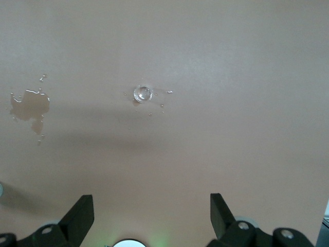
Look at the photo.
Query: quick check: the point at (x=132, y=56) or the point at (x=165, y=197) closer to cam?
Result: point at (x=132, y=56)
Query: Distance of the point at (x=148, y=186) relative to the point at (x=296, y=108) in metres? Round it. Leave out the unit.
Result: 0.55
Query: Distance of the point at (x=130, y=221) from the lens in metres? Round it. Leave out the unit.
Result: 0.70
Query: Between the point at (x=130, y=221) and the point at (x=219, y=41), how far is it in metres? Round it. Leave out the unit.
Result: 0.66
Query: What's the z-distance of the point at (x=189, y=214) from the camera in metres? Round it. Leave out the unit.
Result: 0.70
Query: What's the camera depth reading for the point at (x=148, y=186) in metres? Round it. Leave out the unit.
Result: 0.67
Query: What's the z-distance of the point at (x=219, y=41) from the camera in metres? Round it. Leave out the unit.
Result: 0.59
Query: Give me the range from the camera to the point at (x=296, y=108). (Unit: metres) Round it. Leave out the unit.
Result: 0.64
